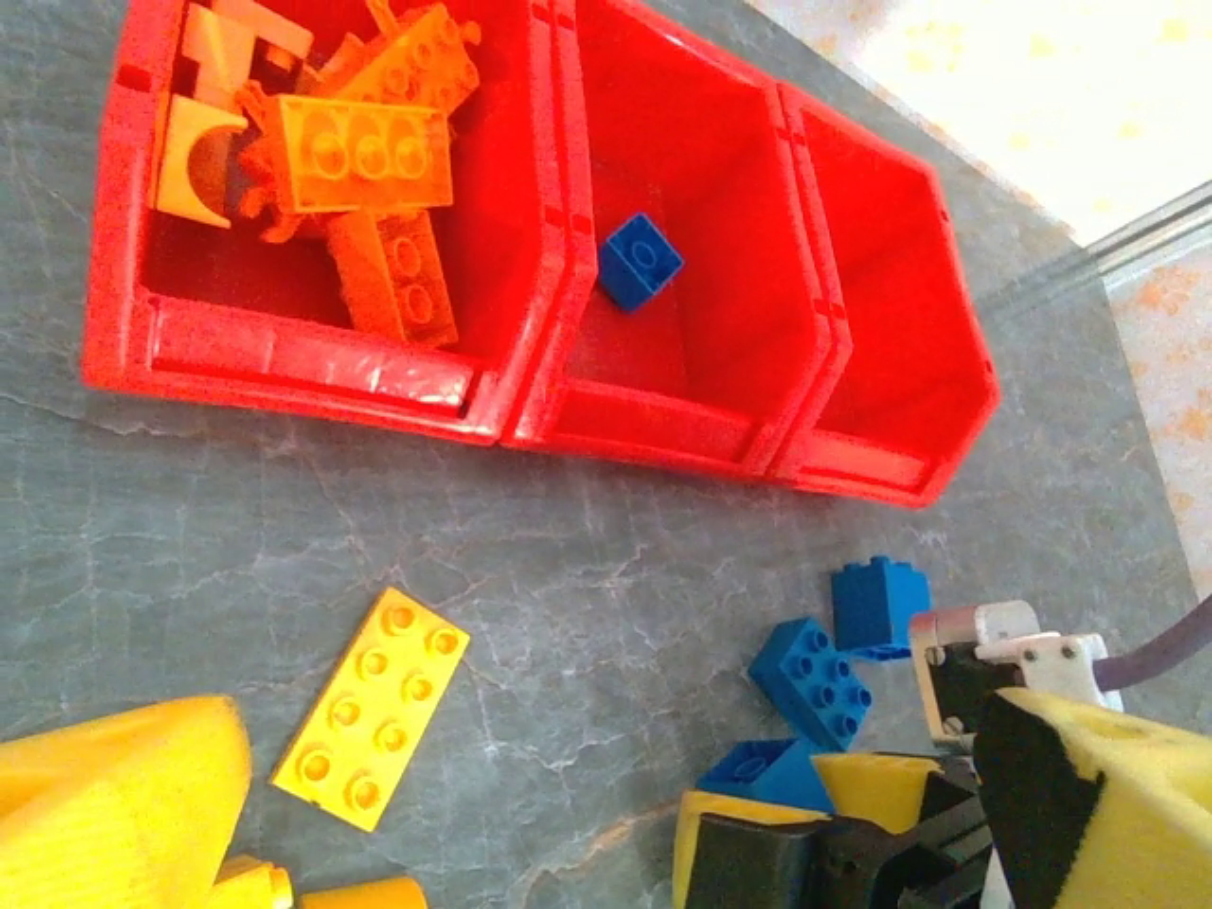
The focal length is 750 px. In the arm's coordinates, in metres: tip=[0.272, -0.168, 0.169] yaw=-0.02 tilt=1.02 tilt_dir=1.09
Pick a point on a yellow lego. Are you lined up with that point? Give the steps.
Yellow lego: pixel (343, 766)
Spot straight below the gripper: (300, 764)
Offset right in the image ≈ 0.012 m
Offset up in the image ≈ 0.000 m
Image right, in the arm's axes = (cos(yaw), sin(yaw)) = (cos(-0.02), sin(-0.02)) = (1.000, -0.020)
Image up, in the arm's axes = (-sin(yaw), cos(yaw)) = (0.020, 1.000)
Move = offset right · image right + offset up · image up = 0.012 · (1.000, -0.020) + 0.000 · (0.020, 1.000) = (0.012, 0.000) m
New position = tip + move = (0.272, -0.168) + (0.012, 0.000) = (0.284, -0.168) m
Distance to move = √(0.012² + 0.000²) = 0.012 m
Lined up (within 0.02 m)? 0.012 < 0.02, so yes
